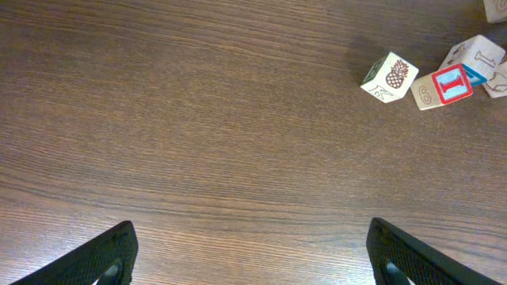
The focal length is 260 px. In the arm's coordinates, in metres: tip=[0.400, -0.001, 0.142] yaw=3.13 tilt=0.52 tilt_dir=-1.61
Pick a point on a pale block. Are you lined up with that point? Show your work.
Pale block: at (391, 75)
Where the gripper would land: (250, 188)
Gap right in the picture ≈ 0.122 m
Gap up in the picture ≈ 0.100 m
Picture right, in the arm's axes = (cos(yaw), sin(yaw)) = (cos(3.13), sin(3.13)) = (-1.000, 0.012)
Picture up, in the arm's axes = (-sin(yaw), cos(yaw)) = (-0.012, -1.000)
Move = gap right × picture right + gap up × picture up = 0.122 × (-1.000, 0.012) + 0.100 × (-0.012, -1.000) = (-0.123, -0.099) m
Target = tip + move = (0.400, -0.001) + (-0.123, -0.099) = (0.277, -0.100) m
Distance to move = √((-0.123)² + (-0.099)²) = 0.158 m
Lined up (within 0.02 m)? 0.158 ≥ 0.02, so no
